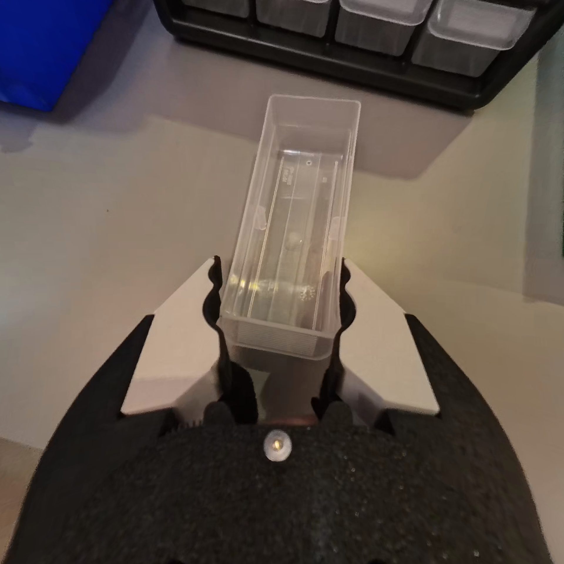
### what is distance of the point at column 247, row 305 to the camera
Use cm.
It's roughly 15.1 cm from the lens.

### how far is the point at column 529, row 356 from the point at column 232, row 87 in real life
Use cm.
About 29.5 cm apart.

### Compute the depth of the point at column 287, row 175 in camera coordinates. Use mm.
It's 174 mm away.

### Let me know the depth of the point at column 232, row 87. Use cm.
Roughly 19.4 cm.

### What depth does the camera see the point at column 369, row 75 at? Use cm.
Somewhere near 18.4 cm.

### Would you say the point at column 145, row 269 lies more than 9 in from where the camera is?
No.

